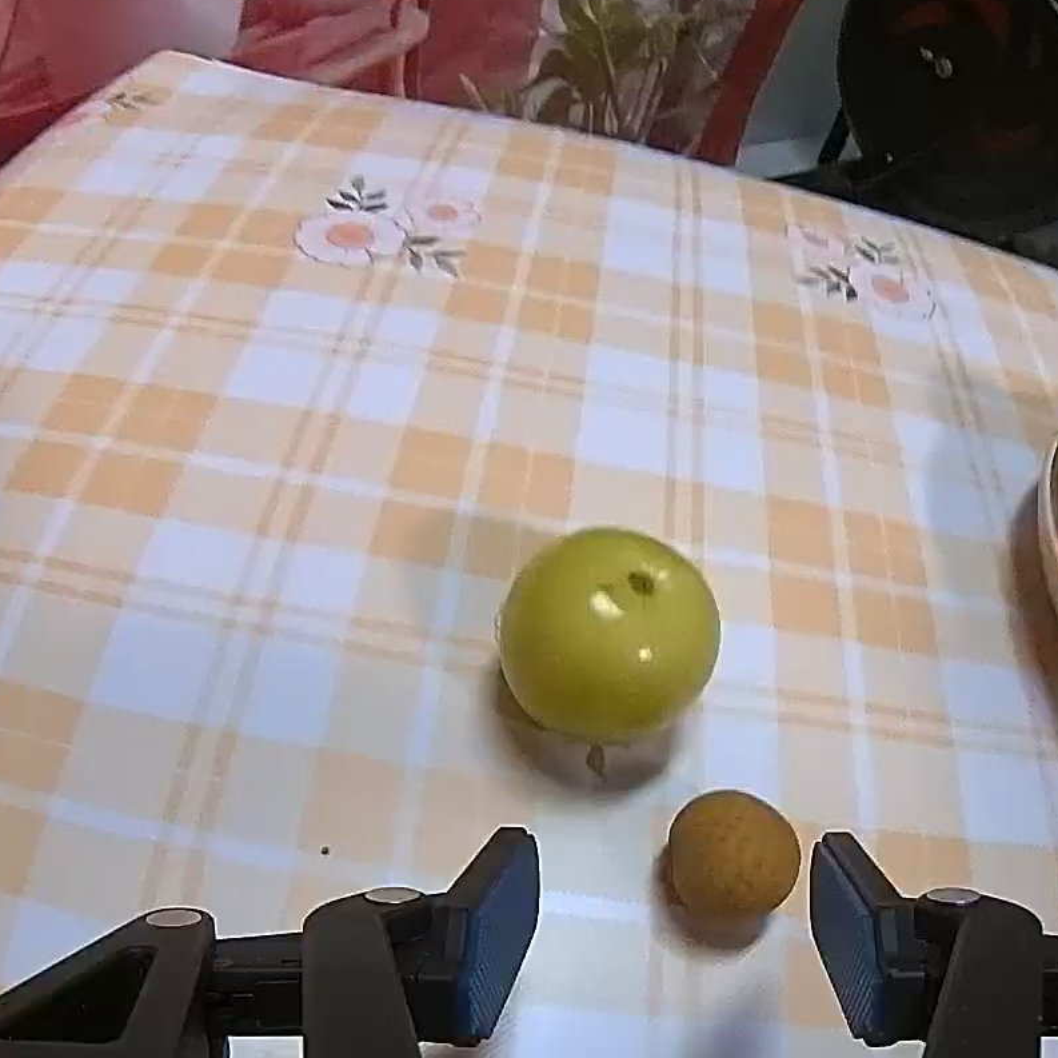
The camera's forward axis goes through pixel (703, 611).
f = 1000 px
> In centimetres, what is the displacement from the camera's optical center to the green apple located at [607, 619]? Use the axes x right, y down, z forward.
(-1.3, 0.0, 19.9)
